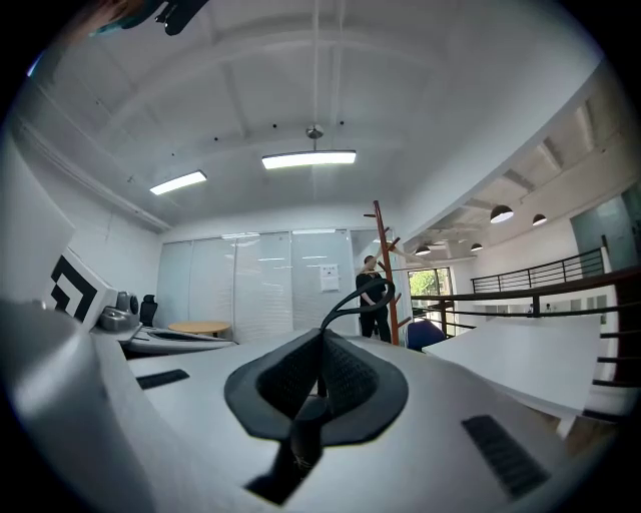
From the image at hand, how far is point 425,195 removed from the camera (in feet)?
6.87

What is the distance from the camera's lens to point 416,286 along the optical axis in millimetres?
5303

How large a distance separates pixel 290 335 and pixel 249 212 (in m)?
3.31

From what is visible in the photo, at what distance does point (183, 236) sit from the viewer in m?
2.76

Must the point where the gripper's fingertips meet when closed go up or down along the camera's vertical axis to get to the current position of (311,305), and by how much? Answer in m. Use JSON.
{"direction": "down", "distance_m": 0.835}

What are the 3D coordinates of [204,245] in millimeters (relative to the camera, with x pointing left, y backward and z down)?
(2497, -2722, -162)

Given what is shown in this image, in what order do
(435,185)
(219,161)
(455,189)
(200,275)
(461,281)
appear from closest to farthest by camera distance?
1. (455,189)
2. (435,185)
3. (219,161)
4. (200,275)
5. (461,281)

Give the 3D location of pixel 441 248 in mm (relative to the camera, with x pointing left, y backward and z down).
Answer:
(-4130, -4496, -162)

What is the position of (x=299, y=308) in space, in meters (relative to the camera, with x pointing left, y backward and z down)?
(0.394, -2.496, 0.937)

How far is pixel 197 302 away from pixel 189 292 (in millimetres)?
306

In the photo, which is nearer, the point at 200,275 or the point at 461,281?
the point at 200,275

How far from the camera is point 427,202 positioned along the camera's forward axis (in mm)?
2078

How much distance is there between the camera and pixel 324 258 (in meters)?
2.73

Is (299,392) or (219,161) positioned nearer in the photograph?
(299,392)

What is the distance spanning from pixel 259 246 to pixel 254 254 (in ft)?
0.59

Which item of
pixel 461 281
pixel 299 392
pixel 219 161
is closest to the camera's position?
pixel 299 392

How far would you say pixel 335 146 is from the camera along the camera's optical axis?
231.9 cm

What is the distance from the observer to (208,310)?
2.43 metres

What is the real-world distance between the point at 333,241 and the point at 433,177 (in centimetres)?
199.5

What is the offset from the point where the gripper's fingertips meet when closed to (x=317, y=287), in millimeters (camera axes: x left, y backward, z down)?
(79, -2496, 533)

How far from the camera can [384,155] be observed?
241.3 cm

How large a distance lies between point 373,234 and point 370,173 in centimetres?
125.9

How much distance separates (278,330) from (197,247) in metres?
2.43

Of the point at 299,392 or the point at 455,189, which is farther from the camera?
the point at 455,189

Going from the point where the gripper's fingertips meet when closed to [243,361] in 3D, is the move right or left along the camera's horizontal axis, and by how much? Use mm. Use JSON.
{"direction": "left", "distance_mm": 31}

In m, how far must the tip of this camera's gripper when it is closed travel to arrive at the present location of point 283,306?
2.62

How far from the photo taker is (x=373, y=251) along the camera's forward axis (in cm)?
285.4
